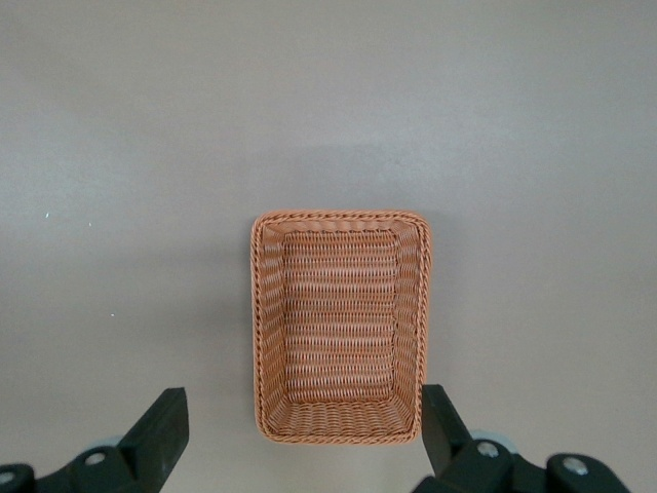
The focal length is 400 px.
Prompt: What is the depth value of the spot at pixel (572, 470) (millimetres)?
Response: 93 millimetres.

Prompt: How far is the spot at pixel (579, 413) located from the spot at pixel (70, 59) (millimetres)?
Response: 942 millimetres.

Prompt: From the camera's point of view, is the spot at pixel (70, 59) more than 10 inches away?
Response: Yes.

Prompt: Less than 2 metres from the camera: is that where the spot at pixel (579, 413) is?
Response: Yes.

